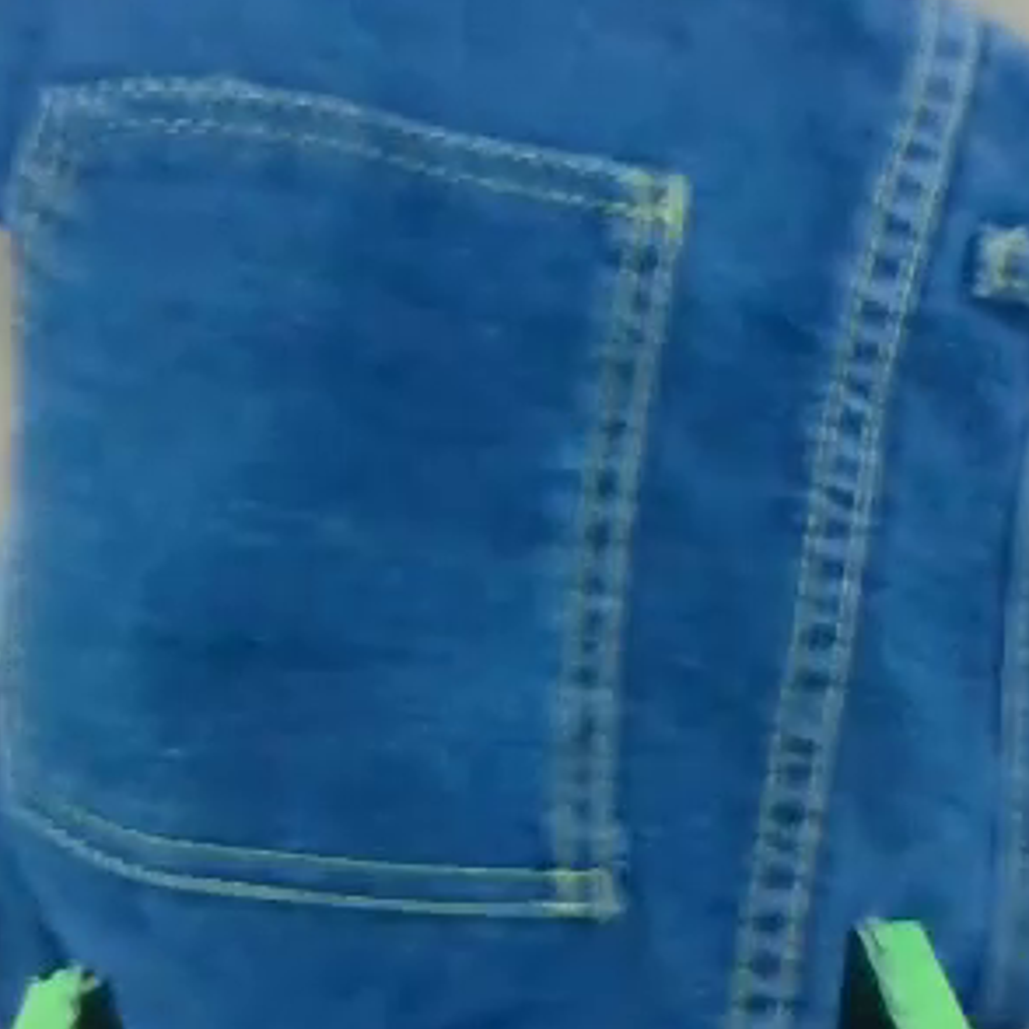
[request] Edge to edge, how wide is the back pocket? A rough figure will do.
[reply] Roughly 10 cm.
[request] Say the depth of the denim. A rough figure will do.
[reply] Roughly 21 cm.
